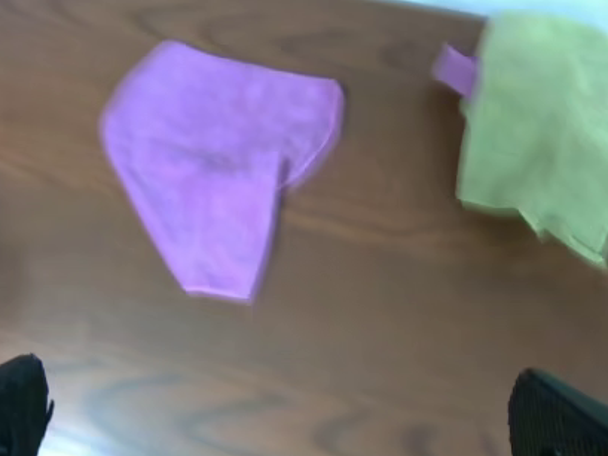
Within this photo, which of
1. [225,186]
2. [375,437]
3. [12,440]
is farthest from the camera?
[225,186]

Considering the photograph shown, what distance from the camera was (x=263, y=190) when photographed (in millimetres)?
536

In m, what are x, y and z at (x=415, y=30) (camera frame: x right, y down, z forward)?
(0.149, -0.267, 0.656)

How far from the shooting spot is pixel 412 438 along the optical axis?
1.644 ft

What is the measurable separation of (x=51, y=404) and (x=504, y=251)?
519 millimetres

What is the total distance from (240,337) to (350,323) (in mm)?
120

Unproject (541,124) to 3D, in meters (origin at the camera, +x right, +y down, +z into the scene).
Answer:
(0.267, -0.118, 0.556)

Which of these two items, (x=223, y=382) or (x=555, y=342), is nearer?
(x=223, y=382)

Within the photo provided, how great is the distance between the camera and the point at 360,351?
0.522 m

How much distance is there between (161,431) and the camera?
479 mm

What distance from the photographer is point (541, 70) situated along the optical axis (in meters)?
0.571

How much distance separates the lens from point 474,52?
65.3 centimetres

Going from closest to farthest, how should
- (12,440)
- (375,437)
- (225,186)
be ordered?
(12,440)
(375,437)
(225,186)

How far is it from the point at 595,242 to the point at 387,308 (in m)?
0.257

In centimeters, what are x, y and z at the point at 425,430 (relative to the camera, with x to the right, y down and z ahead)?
(12.5, 20.9, 50.5)

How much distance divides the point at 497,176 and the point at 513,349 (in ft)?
0.635

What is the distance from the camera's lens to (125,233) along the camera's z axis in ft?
1.759

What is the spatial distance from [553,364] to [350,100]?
384 millimetres

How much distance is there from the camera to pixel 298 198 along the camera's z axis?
1.864 feet

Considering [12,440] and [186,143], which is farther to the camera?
[186,143]

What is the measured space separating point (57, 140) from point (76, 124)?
0.099 feet

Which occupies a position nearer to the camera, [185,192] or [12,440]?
[12,440]

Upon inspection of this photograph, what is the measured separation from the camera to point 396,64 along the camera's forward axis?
0.637 meters
